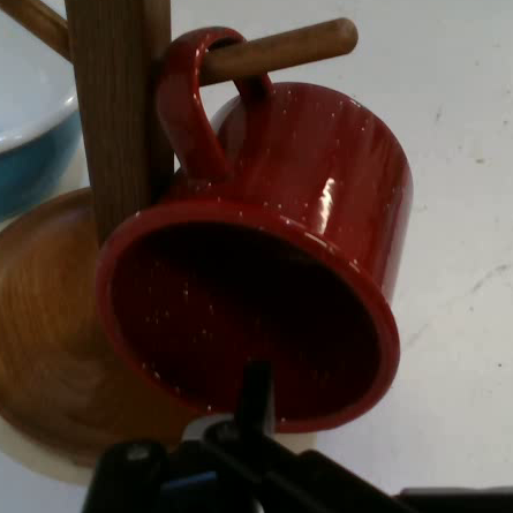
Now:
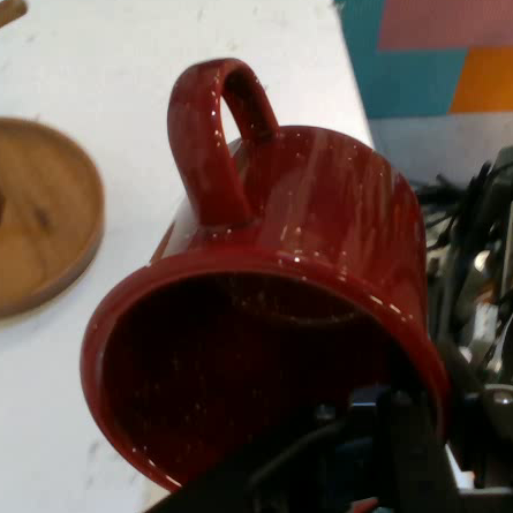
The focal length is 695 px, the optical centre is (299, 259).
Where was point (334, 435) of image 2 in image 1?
moved
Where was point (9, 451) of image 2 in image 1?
out of view
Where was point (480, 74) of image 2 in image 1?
out of view
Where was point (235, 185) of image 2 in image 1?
moved
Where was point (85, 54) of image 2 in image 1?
hidden
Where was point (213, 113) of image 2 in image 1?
moved
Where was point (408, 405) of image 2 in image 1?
on the gripper
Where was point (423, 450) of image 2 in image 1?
on the gripper
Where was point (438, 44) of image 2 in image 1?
out of view
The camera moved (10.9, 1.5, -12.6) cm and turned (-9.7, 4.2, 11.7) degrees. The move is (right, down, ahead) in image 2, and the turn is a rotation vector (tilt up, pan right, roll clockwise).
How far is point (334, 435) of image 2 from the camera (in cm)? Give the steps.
Match in image 1: it moved, so can't triangulate
Depth ~ 13.7 cm
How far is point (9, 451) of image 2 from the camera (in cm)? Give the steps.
Match in image 1: out of view, so can't triangulate
Depth ~ 36.8 cm
